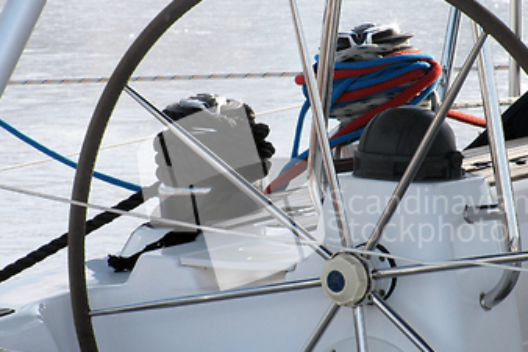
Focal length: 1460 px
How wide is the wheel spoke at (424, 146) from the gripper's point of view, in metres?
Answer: It measures about 0.015 metres.
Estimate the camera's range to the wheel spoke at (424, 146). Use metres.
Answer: It's about 2.380 metres away.
